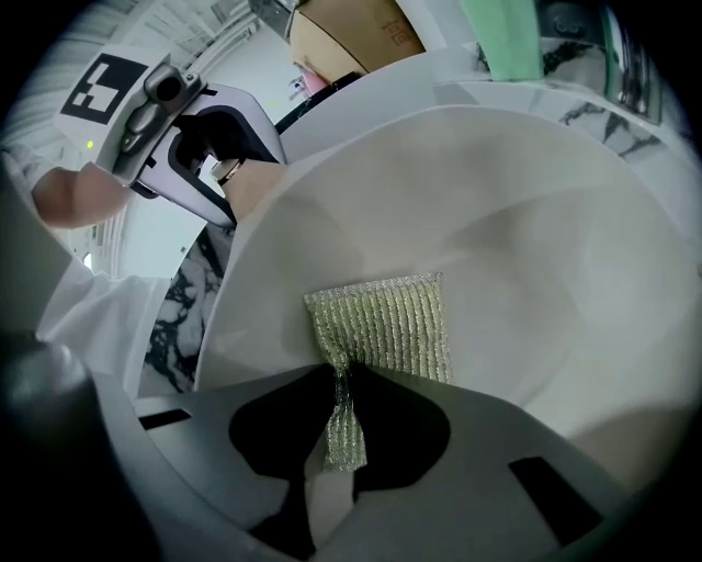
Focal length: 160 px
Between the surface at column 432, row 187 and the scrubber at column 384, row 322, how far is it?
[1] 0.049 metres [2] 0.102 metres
[2] 0.102 metres
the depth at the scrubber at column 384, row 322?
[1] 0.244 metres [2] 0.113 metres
[2] 0.113 metres
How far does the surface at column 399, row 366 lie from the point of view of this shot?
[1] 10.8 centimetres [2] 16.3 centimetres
[1] 10.8 centimetres
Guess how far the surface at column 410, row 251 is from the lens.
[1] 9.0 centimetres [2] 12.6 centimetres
[2] 12.6 centimetres
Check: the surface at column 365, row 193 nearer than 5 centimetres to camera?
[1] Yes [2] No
[2] No
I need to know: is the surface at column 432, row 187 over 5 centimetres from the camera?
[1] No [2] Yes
[2] Yes
